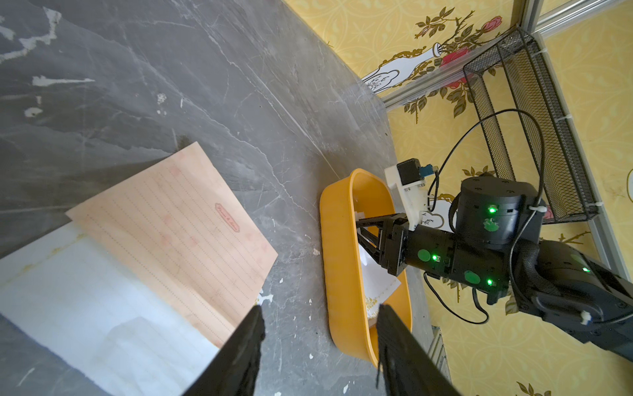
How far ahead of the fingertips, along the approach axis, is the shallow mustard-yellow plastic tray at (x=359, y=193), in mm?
283

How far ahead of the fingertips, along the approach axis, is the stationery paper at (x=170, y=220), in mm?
80

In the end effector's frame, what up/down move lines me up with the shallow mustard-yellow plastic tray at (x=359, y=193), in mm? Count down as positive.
+89

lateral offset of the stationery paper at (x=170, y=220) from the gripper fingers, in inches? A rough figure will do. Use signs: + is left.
+4

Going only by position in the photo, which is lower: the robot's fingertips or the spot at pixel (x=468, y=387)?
the spot at pixel (x=468, y=387)

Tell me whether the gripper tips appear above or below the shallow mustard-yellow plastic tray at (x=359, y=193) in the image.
below

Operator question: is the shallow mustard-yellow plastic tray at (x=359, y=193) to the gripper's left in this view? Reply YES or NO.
NO

